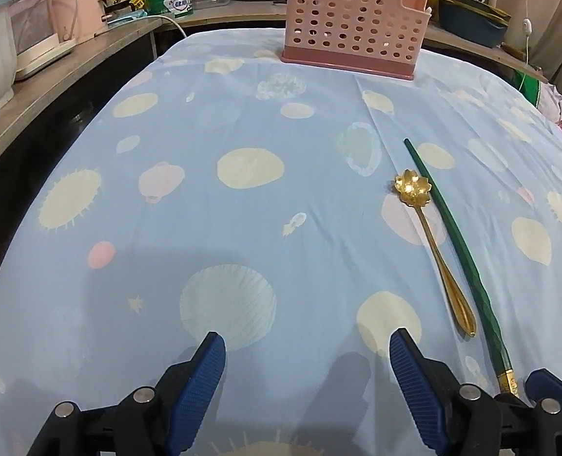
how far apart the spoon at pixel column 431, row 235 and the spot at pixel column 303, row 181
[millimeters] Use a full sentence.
The vector from the spoon at pixel column 431, row 235 to the spot at pixel column 303, row 181 has a length of 90 millimeters.
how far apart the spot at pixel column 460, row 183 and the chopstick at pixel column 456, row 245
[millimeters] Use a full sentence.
The vector from the spot at pixel column 460, row 183 to the chopstick at pixel column 456, row 245 has a length of 69 millimeters.
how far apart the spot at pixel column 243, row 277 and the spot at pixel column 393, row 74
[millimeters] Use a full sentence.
The vector from the spot at pixel column 243, row 277 to the spot at pixel column 393, row 74 has a length of 350 millimeters.
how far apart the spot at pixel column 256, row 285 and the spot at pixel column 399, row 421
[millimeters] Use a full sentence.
The vector from the spot at pixel column 256, row 285 to the spot at pixel column 399, row 421 has a length of 95 millimeters.
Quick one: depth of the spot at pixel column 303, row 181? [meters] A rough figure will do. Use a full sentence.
The depth of the spot at pixel column 303, row 181 is 0.20 meters.
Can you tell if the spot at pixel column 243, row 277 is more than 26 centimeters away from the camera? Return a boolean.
False
